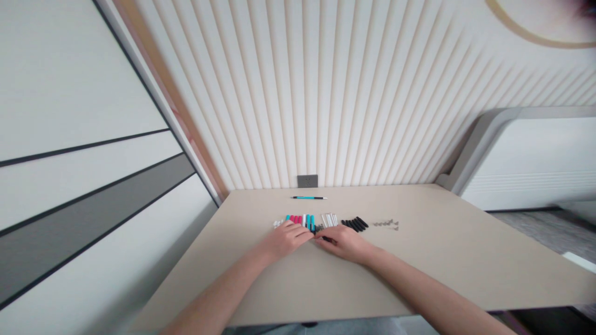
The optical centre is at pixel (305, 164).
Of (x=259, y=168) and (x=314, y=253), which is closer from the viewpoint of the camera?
(x=314, y=253)

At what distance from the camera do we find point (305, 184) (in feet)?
2.135

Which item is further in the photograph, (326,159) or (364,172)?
(364,172)

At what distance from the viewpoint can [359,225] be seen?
44.8 cm

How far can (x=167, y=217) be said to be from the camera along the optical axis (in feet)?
1.670

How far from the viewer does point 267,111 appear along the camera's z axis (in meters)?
0.455

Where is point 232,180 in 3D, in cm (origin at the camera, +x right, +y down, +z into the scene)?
(-31.2, 8.9, 62.8)

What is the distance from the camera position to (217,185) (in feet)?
2.075

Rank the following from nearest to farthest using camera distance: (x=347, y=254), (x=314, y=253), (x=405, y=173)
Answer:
(x=347, y=254) → (x=314, y=253) → (x=405, y=173)

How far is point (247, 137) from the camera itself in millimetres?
505

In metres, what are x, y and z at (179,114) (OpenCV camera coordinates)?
(-0.379, -0.202, 0.441)

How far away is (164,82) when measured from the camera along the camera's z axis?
38.7cm

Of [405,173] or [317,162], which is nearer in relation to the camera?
[317,162]

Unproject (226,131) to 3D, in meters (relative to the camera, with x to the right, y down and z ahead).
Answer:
(-0.260, -0.145, 0.485)

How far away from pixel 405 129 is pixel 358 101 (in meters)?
0.227

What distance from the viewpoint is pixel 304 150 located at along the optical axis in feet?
1.806

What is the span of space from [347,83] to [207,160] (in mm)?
582

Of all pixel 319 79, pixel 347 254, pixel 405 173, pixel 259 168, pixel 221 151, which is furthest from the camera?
pixel 405 173

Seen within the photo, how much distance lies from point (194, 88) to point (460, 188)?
3.473 feet

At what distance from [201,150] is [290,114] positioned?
35.9 cm

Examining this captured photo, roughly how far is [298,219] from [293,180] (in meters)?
0.225

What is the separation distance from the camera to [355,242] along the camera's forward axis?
327 mm

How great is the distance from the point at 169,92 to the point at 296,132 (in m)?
0.373
